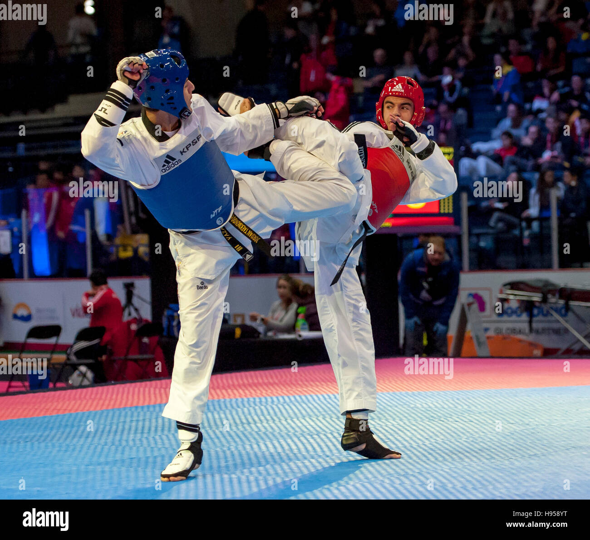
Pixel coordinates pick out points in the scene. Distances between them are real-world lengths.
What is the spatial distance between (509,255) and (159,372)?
13.7 feet

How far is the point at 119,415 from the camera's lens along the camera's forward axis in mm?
4266

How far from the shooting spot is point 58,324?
8.50 m

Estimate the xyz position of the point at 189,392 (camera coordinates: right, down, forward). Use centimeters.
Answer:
(-41, 48, 269)

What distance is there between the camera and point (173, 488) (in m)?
2.50

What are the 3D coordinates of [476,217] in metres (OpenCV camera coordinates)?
(2.29, -0.66, 8.74)

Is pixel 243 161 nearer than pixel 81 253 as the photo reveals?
Yes

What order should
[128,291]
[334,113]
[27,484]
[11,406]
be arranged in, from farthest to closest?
1. [334,113]
2. [128,291]
3. [11,406]
4. [27,484]

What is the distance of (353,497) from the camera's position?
2326mm

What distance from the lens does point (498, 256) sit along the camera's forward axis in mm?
8102

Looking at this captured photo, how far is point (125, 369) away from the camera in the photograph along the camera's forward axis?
23.4 feet

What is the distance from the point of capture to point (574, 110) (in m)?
9.61

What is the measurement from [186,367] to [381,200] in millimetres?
1307

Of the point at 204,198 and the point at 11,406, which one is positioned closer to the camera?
the point at 204,198

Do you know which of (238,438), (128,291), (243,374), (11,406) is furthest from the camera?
(128,291)

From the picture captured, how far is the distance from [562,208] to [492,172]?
43.1 inches

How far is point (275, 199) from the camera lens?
9.53 ft

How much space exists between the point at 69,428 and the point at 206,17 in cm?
1006

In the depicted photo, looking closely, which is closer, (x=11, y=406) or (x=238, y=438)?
(x=238, y=438)

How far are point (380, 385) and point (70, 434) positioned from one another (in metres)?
2.41

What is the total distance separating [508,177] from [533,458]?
661 cm

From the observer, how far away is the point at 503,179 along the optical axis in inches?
355

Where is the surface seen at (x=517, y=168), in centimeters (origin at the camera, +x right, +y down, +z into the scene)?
(293, -134, 912)
